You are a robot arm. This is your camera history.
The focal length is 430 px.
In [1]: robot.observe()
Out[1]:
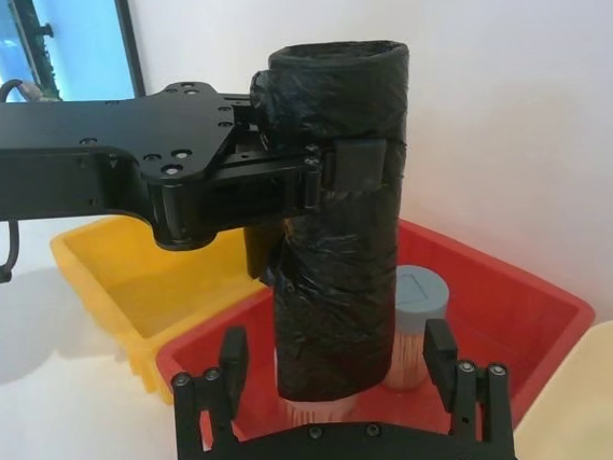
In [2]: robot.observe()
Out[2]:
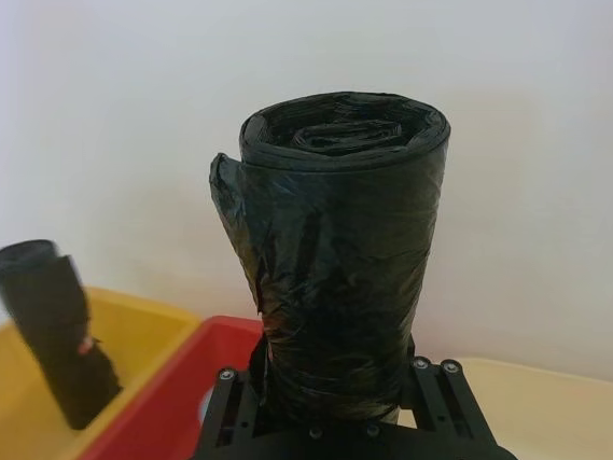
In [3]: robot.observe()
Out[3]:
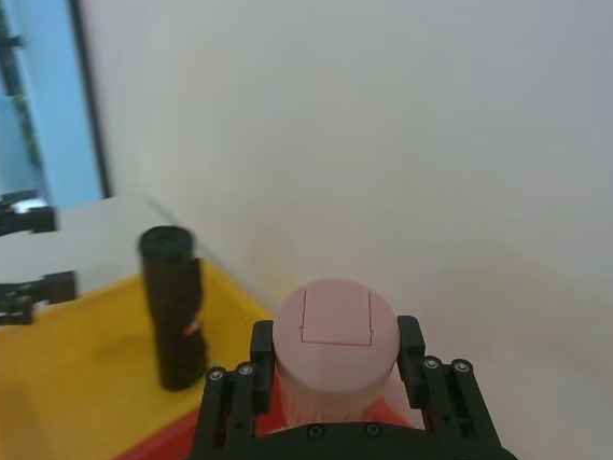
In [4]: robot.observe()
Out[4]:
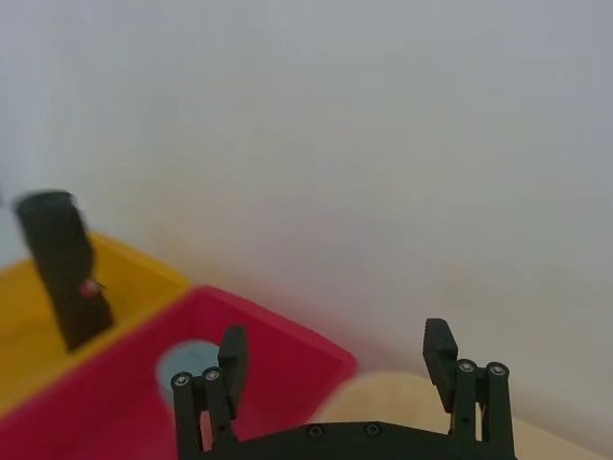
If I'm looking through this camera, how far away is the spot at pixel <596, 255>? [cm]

24.0

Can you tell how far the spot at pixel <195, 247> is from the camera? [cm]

49.6

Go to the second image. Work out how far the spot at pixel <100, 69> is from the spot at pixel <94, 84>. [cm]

2.0

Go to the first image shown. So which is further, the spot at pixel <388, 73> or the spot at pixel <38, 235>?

spot at pixel <38, 235>

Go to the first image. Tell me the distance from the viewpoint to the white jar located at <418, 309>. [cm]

27.5

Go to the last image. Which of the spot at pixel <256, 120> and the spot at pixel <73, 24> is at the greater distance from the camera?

spot at pixel <73, 24>

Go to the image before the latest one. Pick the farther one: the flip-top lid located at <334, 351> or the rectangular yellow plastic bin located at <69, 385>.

rectangular yellow plastic bin

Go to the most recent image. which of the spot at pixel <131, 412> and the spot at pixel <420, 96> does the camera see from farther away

spot at pixel <131, 412>

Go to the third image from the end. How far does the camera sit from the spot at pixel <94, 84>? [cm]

40.1

